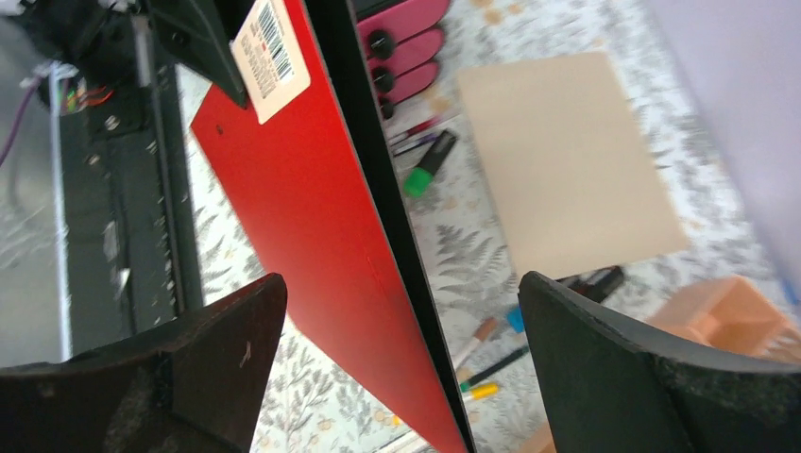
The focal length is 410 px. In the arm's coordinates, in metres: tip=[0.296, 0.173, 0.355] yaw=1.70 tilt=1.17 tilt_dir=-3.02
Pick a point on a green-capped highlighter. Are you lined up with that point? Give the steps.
Green-capped highlighter: at (421, 176)
Going straight down, the gripper lands at: (401, 289)
Error right in the image ≈ 0.031 m
Error up in the image ≈ 0.194 m
Image right, in the arm's axes = (cos(yaw), sin(yaw)) = (cos(1.70), sin(1.70)) = (-0.129, 0.992)
Image up, in the arm's axes = (-sin(yaw), cos(yaw)) = (-0.992, -0.129)
Move = error right × image right + error up × image up = 0.031 × (-0.129, 0.992) + 0.194 × (-0.992, -0.129) = (-0.196, 0.006) m
Goal = tip + move = (0.296, 0.173) + (-0.196, 0.006) = (0.100, 0.179) m
Length of the move = √((-0.196)² + 0.006²) = 0.196 m
Lined up (within 0.02 m)? 0.196 ≥ 0.02, so no
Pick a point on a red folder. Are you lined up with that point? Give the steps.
Red folder: at (301, 165)
Going straight down, the gripper lands at: (401, 289)
Error right in the image ≈ -0.048 m
Error up in the image ≈ 0.063 m
Image right, in the arm's axes = (cos(yaw), sin(yaw)) = (cos(1.70), sin(1.70)) = (-0.129, 0.992)
Image up, in the arm's axes = (-sin(yaw), cos(yaw)) = (-0.992, -0.129)
Move = error right × image right + error up × image up = -0.048 × (-0.129, 0.992) + 0.063 × (-0.992, -0.129) = (-0.056, -0.056) m
Goal = tip + move = (0.296, 0.173) + (-0.056, -0.056) = (0.240, 0.117) m
Length of the move = √((-0.056)² + (-0.056)²) = 0.079 m
Lined up (within 0.02 m)? 0.079 ≥ 0.02, so no
